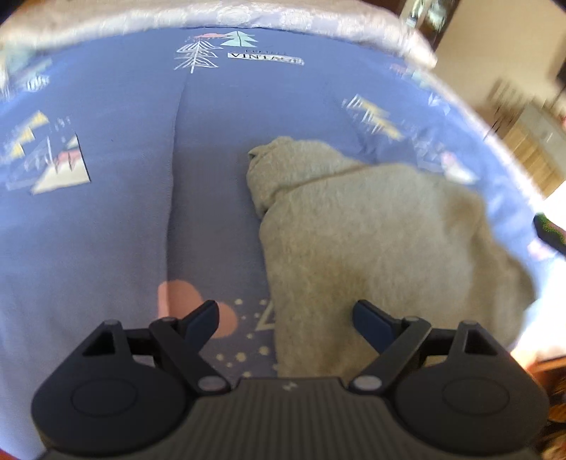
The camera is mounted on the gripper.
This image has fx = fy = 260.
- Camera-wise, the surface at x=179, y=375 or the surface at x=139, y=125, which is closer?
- the surface at x=179, y=375
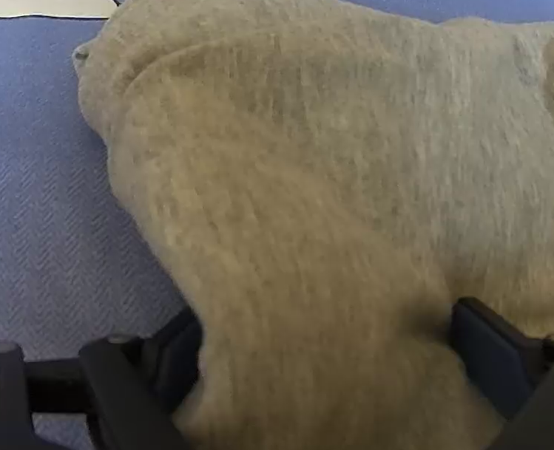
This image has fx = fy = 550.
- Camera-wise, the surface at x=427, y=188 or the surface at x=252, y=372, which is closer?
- the surface at x=252, y=372
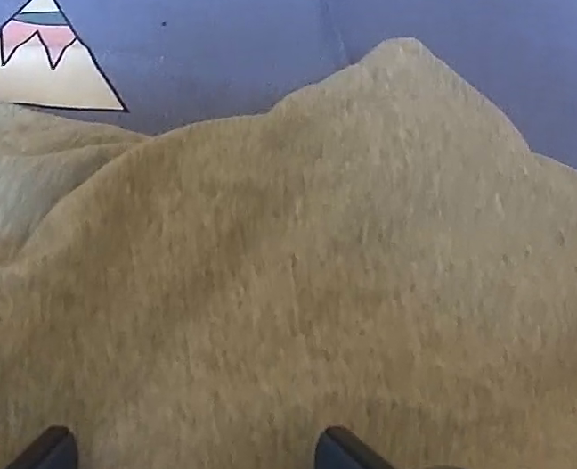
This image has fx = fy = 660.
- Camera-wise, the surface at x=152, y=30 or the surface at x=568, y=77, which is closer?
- the surface at x=152, y=30
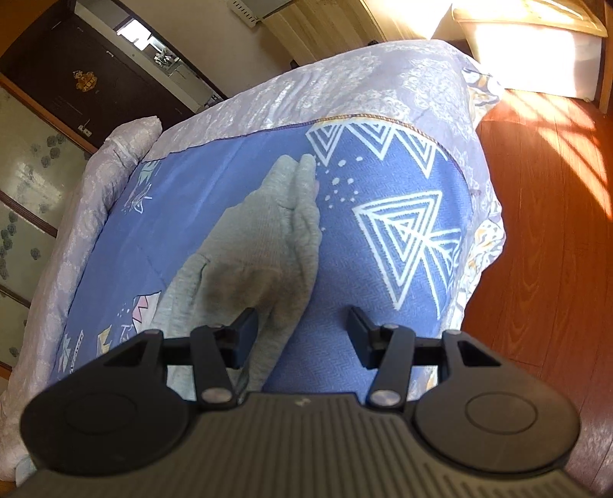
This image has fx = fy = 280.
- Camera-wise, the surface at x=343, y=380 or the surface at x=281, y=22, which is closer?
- the surface at x=343, y=380
